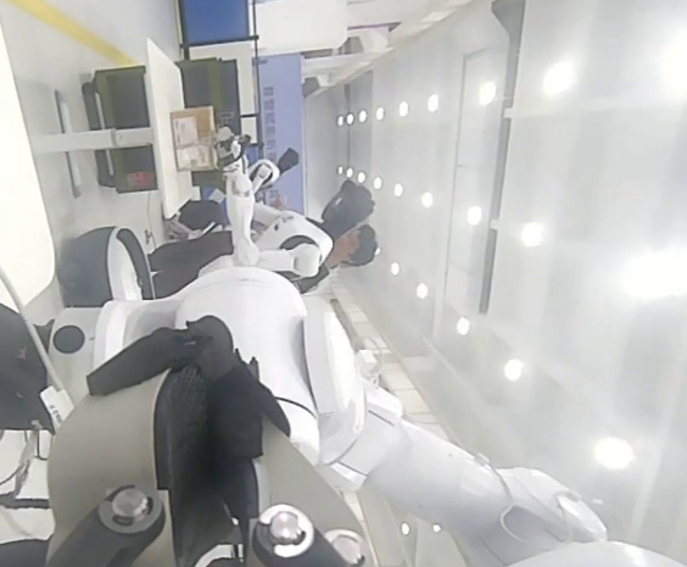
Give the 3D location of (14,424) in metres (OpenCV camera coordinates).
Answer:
(-0.162, 0.068, 0.232)

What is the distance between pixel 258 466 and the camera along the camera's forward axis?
0.10 metres

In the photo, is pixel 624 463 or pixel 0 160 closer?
pixel 0 160

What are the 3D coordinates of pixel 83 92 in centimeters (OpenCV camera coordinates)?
(-140.5, -100.3, 291.1)

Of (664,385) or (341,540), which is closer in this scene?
(341,540)

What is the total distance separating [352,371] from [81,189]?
2.77 metres

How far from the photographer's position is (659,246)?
205.96 inches

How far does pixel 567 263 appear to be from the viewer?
19.191ft

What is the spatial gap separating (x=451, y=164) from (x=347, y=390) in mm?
7065

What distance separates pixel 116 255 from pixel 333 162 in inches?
202.78

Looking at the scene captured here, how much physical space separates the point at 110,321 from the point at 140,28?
16.031ft

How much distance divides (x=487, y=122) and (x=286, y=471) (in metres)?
7.00

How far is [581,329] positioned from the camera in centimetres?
567.8

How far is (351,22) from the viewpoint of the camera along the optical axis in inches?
266.37

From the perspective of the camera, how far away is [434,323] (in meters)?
7.12

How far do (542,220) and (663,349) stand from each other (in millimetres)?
1658

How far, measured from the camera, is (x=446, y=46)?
7.13 m

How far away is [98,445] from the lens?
9.8 cm

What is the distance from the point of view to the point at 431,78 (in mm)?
7256

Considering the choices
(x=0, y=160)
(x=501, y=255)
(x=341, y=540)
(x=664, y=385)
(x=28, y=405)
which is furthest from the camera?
(x=501, y=255)

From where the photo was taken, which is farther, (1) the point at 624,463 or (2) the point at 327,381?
(1) the point at 624,463

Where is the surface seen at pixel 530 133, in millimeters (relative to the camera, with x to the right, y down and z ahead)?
(1709, -1356, 6294)

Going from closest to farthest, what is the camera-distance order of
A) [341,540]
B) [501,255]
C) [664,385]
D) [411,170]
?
[341,540] → [664,385] → [501,255] → [411,170]
